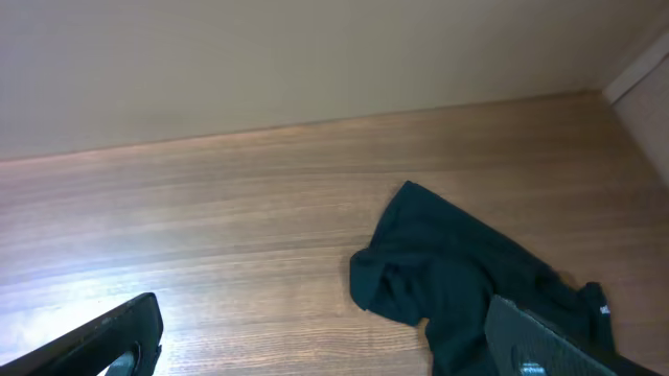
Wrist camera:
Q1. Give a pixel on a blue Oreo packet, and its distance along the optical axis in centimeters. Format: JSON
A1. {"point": null, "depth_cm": null}

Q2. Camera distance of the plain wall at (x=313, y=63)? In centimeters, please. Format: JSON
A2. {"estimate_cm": 49.3}

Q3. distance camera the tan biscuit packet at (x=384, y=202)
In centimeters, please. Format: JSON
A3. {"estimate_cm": null}

